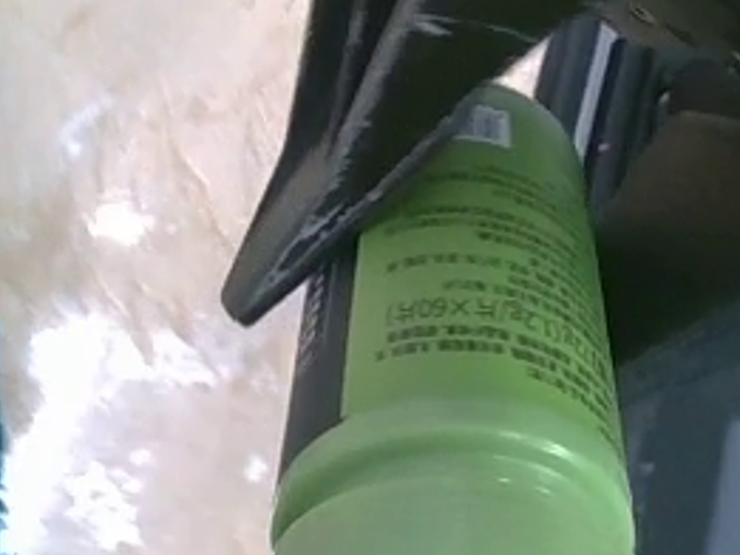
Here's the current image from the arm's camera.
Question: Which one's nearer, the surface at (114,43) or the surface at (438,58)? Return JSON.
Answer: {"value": "surface at (438,58)"}

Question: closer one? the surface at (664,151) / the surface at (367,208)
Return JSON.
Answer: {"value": "surface at (367,208)"}

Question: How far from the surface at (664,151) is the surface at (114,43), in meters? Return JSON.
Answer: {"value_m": 0.218}

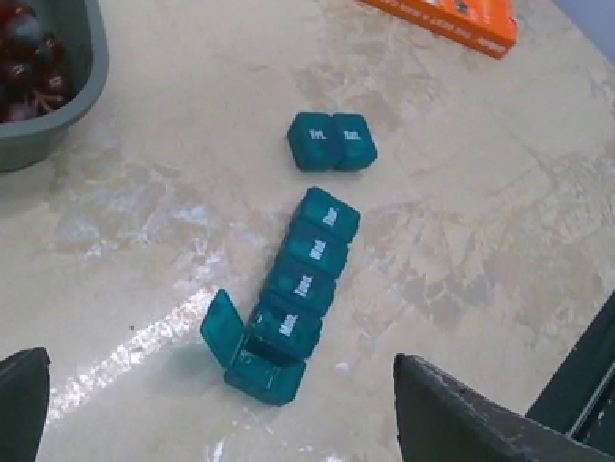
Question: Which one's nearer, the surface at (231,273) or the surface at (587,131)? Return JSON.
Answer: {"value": "surface at (231,273)"}

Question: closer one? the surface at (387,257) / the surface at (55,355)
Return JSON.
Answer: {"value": "surface at (55,355)"}

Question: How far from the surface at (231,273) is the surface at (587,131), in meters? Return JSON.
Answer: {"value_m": 0.420}

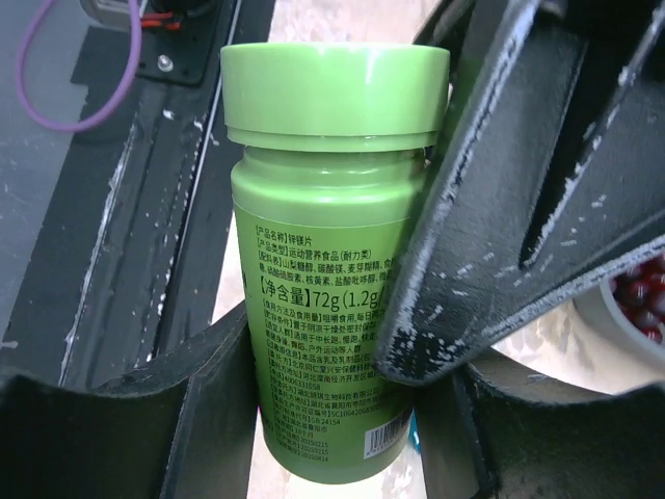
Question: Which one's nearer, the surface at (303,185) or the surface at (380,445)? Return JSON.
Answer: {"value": "surface at (303,185)"}

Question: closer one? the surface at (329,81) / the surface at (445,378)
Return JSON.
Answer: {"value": "surface at (329,81)"}

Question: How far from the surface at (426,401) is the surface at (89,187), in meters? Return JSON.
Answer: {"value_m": 0.351}

